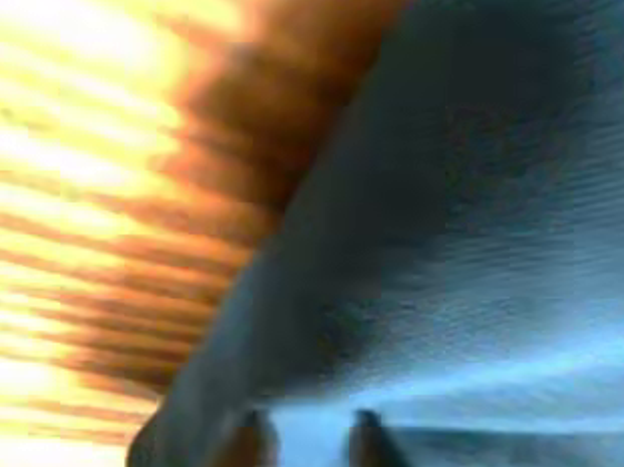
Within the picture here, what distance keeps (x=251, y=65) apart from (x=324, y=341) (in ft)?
0.14

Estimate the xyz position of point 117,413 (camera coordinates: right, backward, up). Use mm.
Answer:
(-41, -140, -38)

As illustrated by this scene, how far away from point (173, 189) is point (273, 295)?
0.02 meters

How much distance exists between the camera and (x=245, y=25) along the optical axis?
0.09 metres

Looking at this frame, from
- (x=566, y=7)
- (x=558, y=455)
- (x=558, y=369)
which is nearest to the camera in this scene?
(x=566, y=7)

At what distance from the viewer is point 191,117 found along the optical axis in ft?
0.33

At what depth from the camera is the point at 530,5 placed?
0.09 meters

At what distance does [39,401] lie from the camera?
13.1 centimetres

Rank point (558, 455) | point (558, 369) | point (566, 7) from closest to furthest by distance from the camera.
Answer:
point (566, 7) → point (558, 369) → point (558, 455)

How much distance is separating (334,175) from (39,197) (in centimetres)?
4.6

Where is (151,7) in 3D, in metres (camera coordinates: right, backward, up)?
(-0.022, -0.088, 0.031)

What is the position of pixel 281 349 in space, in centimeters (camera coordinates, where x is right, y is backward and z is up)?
(-0.5, -10.4, -1.8)

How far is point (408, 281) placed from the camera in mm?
99

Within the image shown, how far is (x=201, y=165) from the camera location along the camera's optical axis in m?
0.11

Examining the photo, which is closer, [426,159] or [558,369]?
[426,159]

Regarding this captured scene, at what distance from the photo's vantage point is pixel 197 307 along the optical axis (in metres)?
0.13

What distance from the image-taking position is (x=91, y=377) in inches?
5.14

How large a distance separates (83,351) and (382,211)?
0.218 feet

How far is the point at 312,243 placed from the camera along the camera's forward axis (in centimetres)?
10.2

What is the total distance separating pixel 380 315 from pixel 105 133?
0.05m

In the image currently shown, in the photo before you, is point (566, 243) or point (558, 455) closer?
point (566, 243)

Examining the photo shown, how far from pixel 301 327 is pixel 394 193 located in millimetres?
26
